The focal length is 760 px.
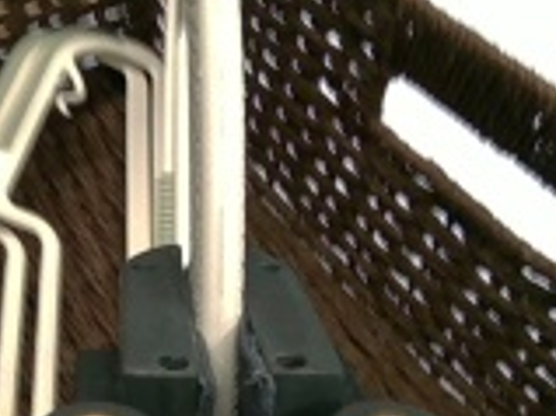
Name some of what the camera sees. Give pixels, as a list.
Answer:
- cream hanger (211, 162)

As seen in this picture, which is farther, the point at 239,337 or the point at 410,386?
the point at 410,386

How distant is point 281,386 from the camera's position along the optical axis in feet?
0.26

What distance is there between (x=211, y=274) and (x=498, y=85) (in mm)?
164

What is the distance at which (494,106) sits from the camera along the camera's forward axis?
0.774 ft

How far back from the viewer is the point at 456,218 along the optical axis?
265 millimetres

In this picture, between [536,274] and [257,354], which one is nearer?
[257,354]

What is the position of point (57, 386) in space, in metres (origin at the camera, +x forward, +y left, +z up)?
(0.257, 0.078, -0.063)

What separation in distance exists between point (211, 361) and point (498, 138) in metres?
0.17

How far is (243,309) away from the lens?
0.301 feet

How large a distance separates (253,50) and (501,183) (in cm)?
14.0

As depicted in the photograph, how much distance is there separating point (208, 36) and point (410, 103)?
330 millimetres

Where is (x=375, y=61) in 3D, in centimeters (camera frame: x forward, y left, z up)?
(26.5, -3.0, 4.8)

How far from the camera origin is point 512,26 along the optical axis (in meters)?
0.47

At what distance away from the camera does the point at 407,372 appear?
0.29 metres

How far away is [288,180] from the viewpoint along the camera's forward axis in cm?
32.3

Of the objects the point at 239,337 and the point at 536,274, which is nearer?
the point at 239,337

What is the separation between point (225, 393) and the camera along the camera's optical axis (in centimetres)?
8.8
